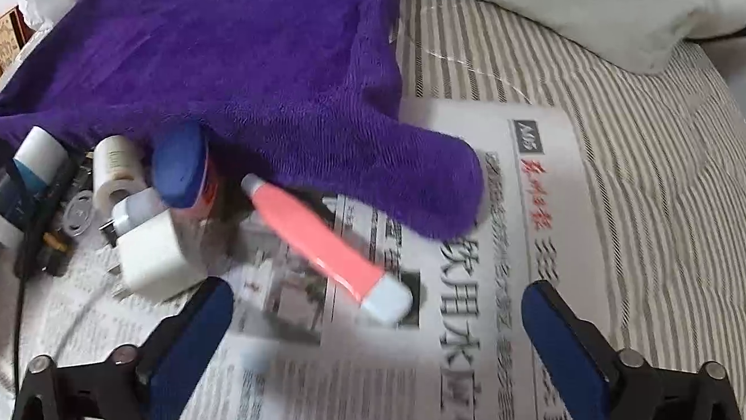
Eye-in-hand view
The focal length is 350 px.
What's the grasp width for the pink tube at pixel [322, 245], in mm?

15 mm

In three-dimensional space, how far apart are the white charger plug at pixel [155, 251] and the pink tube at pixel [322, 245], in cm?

7 cm

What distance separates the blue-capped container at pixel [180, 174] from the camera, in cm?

12 cm

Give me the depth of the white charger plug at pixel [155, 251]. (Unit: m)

0.11 m

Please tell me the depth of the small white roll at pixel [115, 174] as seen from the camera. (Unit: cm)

13 cm

